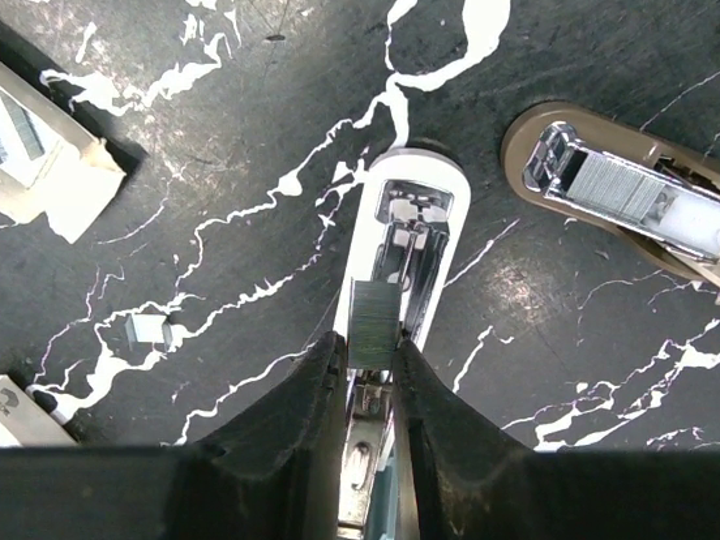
Input: How far would I have to move to get from point (x=389, y=299) to point (x=90, y=312) in a straight line? In centimeters, please. A rough figure will do.
Output: 11 centimeters
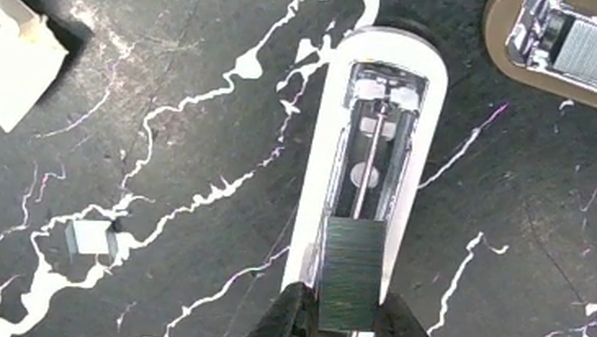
Input: How far would I have to move to get from point (x=558, y=131) to point (x=185, y=254) in a straight line? In centimeters, please. A rough figure will do.
Output: 11 centimeters
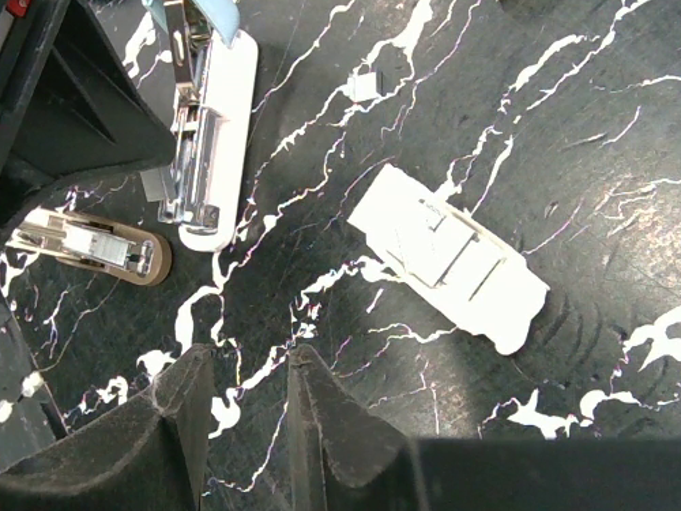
Input: How far would I have to move to get from point (x=395, y=348) to point (x=18, y=438) in a straight line? In centimeters, please. A rough figure will do.
Output: 26 centimeters
